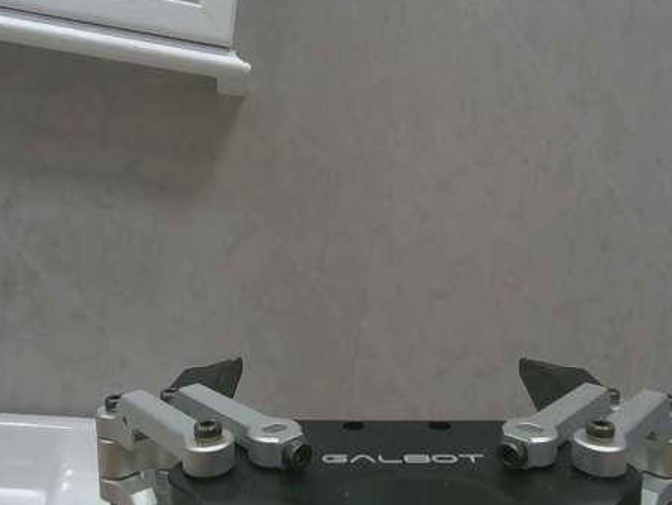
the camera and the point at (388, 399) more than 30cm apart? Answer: Yep
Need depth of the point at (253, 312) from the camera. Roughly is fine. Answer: 65cm
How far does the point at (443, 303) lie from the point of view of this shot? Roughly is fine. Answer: 68cm
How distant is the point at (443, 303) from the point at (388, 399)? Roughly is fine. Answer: 13cm
